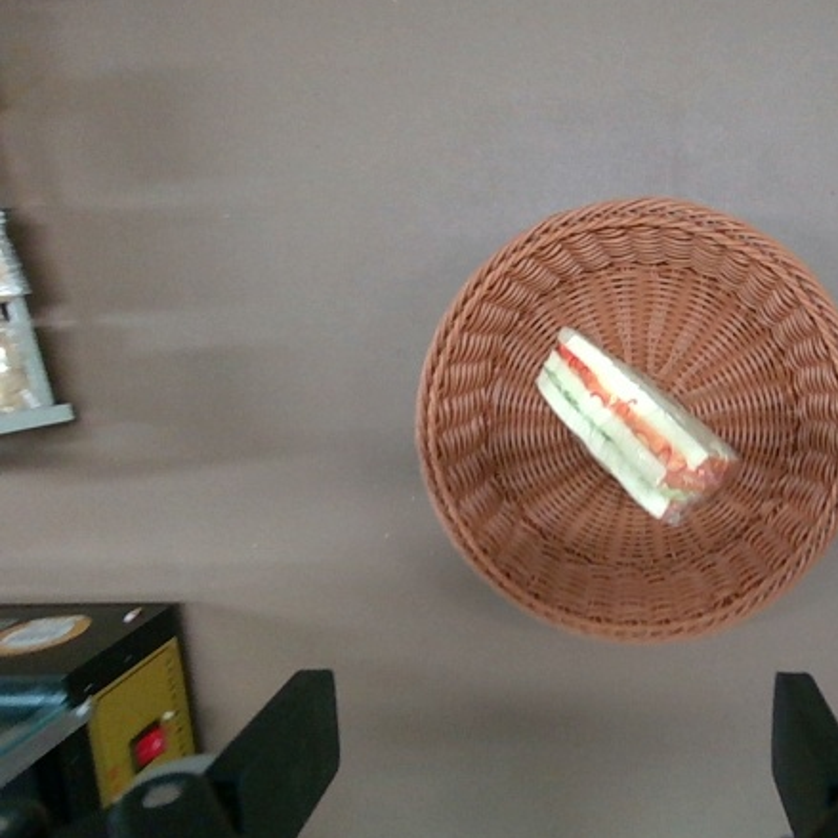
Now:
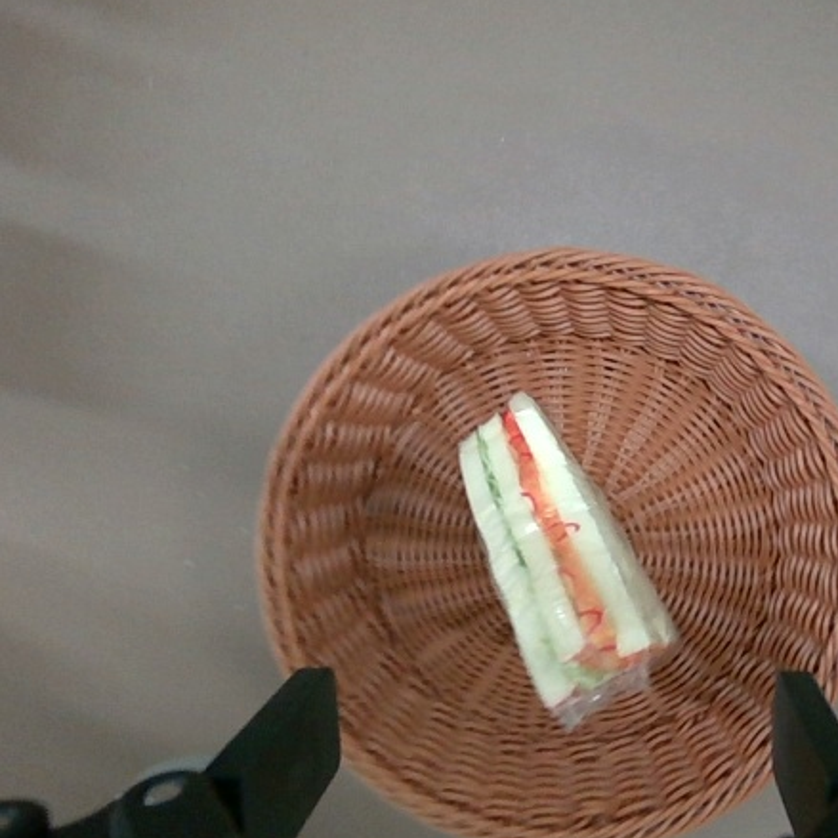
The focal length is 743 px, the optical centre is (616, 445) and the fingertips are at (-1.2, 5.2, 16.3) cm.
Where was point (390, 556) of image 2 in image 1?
[519, 477]
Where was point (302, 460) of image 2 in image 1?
[437, 432]
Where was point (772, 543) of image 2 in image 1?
[783, 365]
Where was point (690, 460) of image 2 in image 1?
[700, 329]
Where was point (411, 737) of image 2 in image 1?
[582, 592]
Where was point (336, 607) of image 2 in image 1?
[498, 524]
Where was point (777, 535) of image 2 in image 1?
[785, 358]
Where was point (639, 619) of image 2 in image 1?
[697, 442]
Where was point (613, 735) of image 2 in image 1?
[721, 544]
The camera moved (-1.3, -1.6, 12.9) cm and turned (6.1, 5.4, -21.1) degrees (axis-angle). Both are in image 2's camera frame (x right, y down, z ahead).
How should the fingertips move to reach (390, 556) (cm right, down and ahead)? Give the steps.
In image 1: (519, 477)
Lens distortion: small
Corrected for the turn = (519, 477) rotated by (-6.1, -5.4, 21.1) degrees = (427, 505)
Disparity in y = 505 − 556 = -51 px
Pixels from centre = 505 − 445 = 60 px
Depth = (focal length × move down − pixels from centre × move ahead) / disparity = (743 × (-1.6) − 60 × 12.9) / (-51) = (-1188.8 − 774) / (-51) = -1962.8 / (-51) = 38.5 cm
Right of the camera = (x − centre x) × depth / focal length = (390 − 616) × 38.5 / 743 = -11.7 cm
Down from the camera = (y − centre y) × depth / focal length = (556 − 445) × 38.5 / 743 = 5.8 cm
Offset = (right, down, depth) − fingertips = (-11.7, 5.8, 38.5) − (-1.2, 5.2, 16.3) = (-10.5, 0.6, 22.2) cm
Between the fingers? no
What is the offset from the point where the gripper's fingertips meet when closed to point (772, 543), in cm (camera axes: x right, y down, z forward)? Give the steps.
In image 1: (783, 365)
Lens distortion: small
Corrected for the turn = (783, 365) rotated by (-6.1, -5.4, 21.1) degrees = (715, 495)
Disparity in x = 715 − 772 = -57 px
Pixels from centre = 715 − 616 = 99 px
Depth = (focal length × move right − pixels from centre × move ahead) / disparity = (743 × (-1.3) − 99 × 12.9) / (-57) = (-965.9 − 1277.1) / (-57) = -2243 / (-57) = 39.4 cm
Right of the camera = (x − centre x) × depth / focal length = (772 − 616) × 39.4 / 743 = 8.3 cm
Down from the camera = (y − centre y) × depth / focal length = (543 − 445) × 39.4 / 743 = 5.2 cm
Offset = (right, down, depth) − fingertips = (8.3, 5.2, 39.4) − (-1.2, 5.2, 16.3) = (9.5, 0.0, 23.1) cm
Between the fingers? no
